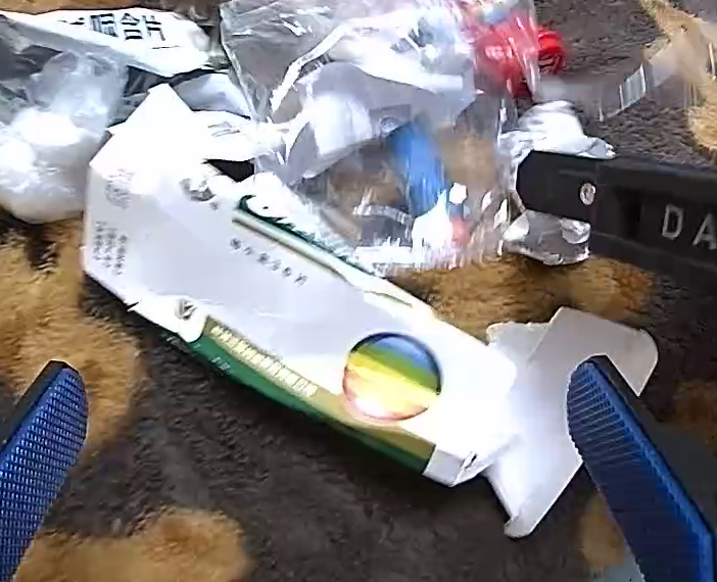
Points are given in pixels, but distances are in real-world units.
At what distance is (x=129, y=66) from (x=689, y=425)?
0.653 feet

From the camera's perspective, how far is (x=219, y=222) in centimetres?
14.8

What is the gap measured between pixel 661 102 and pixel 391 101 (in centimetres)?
13.3

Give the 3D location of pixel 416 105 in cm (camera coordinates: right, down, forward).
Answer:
(1.9, -6.0, 19.7)

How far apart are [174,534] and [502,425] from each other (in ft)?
0.270

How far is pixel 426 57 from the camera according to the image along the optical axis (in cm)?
20.8

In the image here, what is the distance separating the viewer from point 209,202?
5.82 inches

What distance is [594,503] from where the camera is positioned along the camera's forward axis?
0.514 ft

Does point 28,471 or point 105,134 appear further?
point 105,134

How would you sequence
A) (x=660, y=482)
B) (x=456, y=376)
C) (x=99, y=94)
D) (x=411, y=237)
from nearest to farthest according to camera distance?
(x=660, y=482), (x=456, y=376), (x=99, y=94), (x=411, y=237)

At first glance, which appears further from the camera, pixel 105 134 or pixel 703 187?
pixel 105 134

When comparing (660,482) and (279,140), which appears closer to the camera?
(660,482)

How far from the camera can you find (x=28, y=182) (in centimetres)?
16.0

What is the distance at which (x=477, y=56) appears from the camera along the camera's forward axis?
214 mm

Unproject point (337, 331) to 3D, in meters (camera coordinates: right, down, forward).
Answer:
(-0.005, 0.009, 0.143)

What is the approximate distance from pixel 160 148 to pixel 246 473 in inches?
3.35

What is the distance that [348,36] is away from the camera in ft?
0.652

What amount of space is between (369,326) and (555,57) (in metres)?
0.148

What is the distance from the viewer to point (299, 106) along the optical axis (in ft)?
0.596

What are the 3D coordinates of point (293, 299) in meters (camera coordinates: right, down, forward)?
(-0.015, 0.002, 0.145)

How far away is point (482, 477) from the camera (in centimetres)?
15.8

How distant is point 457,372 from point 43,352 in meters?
0.111

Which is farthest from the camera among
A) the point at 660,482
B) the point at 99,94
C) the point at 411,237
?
the point at 411,237
